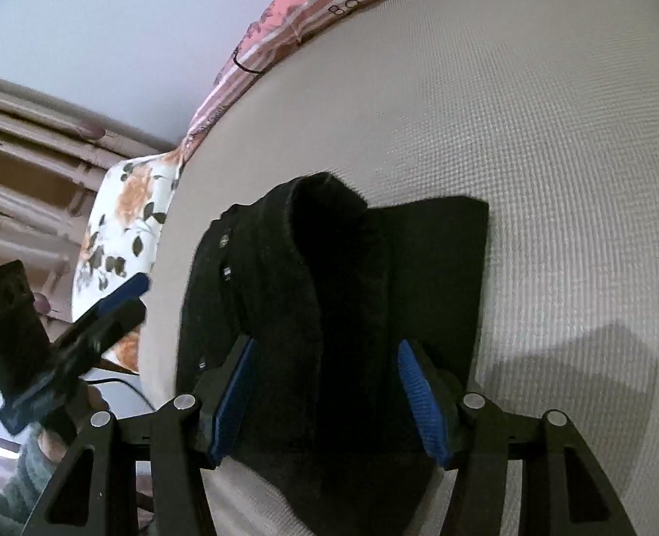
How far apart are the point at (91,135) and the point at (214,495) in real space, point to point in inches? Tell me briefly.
About 50.5 inches.

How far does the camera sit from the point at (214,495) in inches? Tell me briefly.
The camera is 8.6 inches from the point at (214,495).

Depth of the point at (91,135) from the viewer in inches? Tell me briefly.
Approximately 33.4 inches.

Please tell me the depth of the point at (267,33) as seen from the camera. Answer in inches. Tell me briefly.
About 13.5 inches from the camera.

